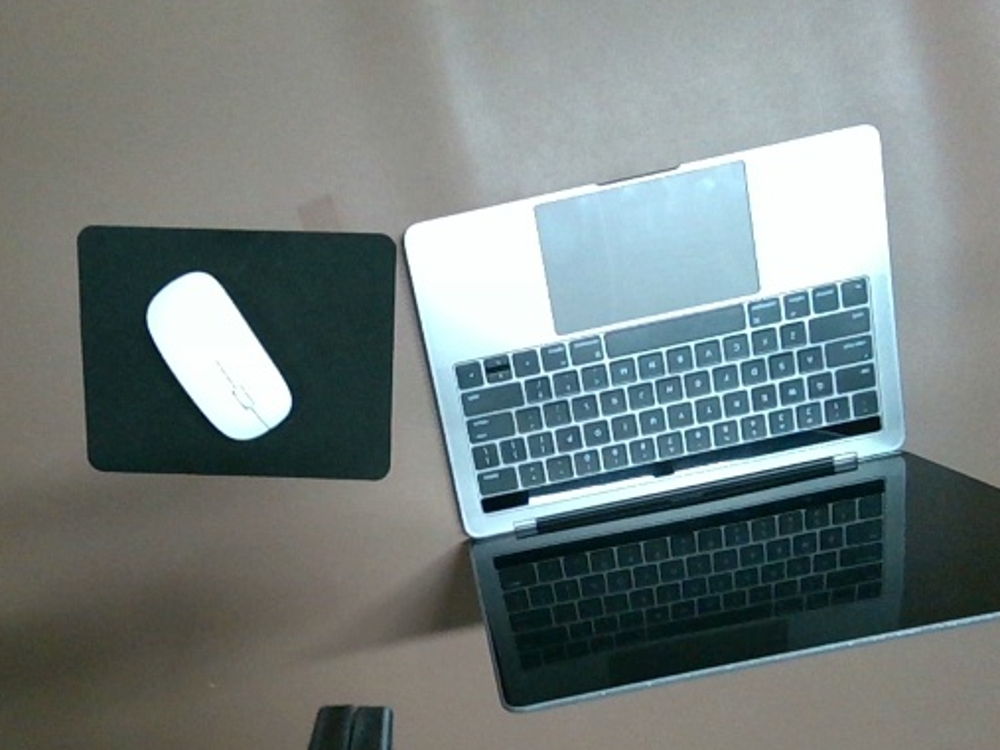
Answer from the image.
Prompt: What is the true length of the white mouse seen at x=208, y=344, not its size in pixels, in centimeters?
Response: Somewhere around 11.2 centimeters.

